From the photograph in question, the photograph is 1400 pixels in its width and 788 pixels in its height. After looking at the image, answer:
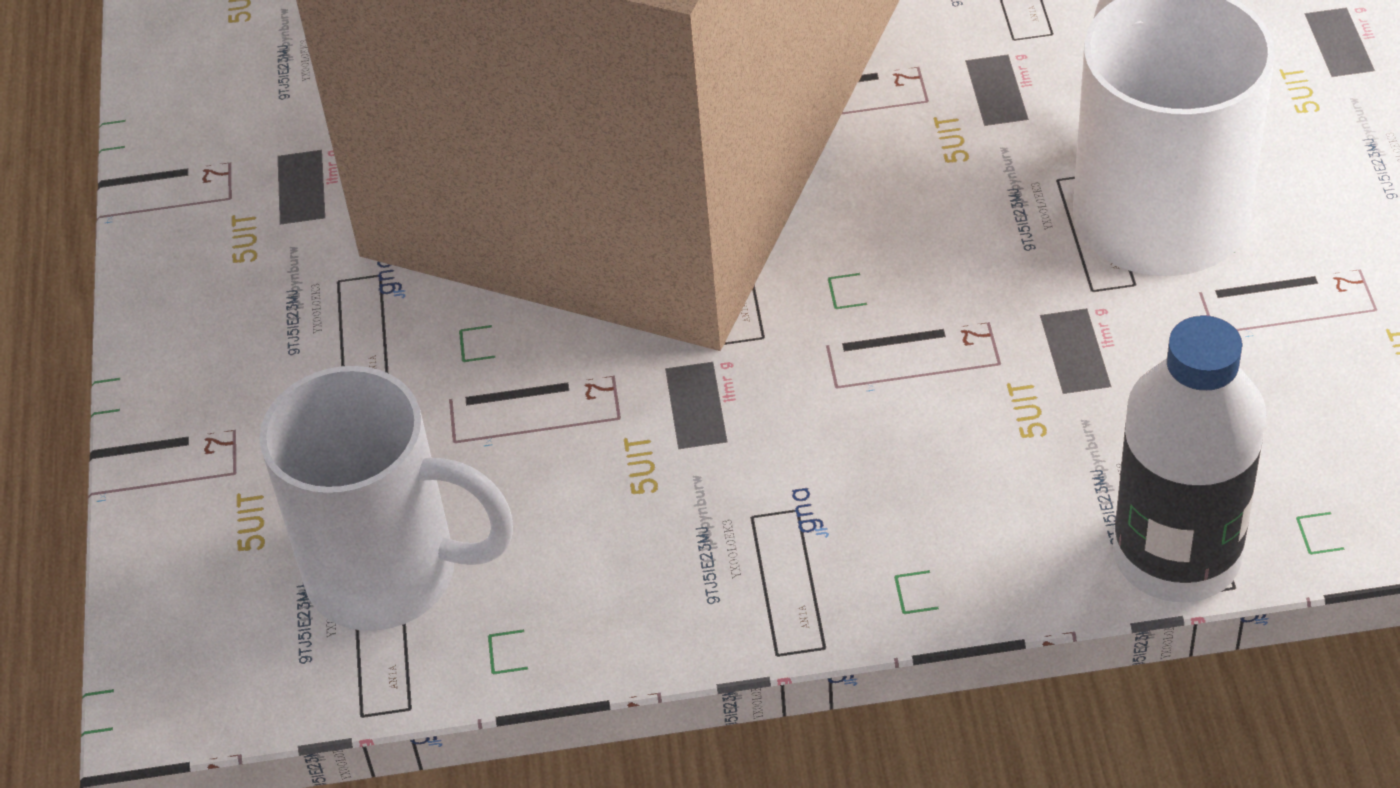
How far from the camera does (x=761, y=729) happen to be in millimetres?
2156

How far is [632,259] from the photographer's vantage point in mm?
1219

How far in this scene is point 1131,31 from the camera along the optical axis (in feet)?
4.083

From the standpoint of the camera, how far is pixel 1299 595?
1.133 metres

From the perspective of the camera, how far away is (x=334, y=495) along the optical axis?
1076 mm

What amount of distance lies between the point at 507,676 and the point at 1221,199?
16.27 inches

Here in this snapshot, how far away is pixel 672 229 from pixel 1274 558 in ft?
1.033

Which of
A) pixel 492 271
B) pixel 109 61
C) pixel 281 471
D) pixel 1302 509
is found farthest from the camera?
pixel 109 61

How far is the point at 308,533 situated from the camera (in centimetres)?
110.4

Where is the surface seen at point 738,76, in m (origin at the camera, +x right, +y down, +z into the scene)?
(0.018, -0.145, 1.162)

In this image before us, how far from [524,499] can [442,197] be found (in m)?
0.158

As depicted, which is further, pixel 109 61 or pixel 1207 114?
pixel 109 61

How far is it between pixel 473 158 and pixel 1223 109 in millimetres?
352

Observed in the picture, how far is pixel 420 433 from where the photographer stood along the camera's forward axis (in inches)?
43.06

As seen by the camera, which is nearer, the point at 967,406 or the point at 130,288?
the point at 967,406

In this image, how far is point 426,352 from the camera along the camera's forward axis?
1.259 m

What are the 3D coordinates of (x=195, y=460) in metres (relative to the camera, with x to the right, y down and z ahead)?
(-0.243, 0.032, 1.224)
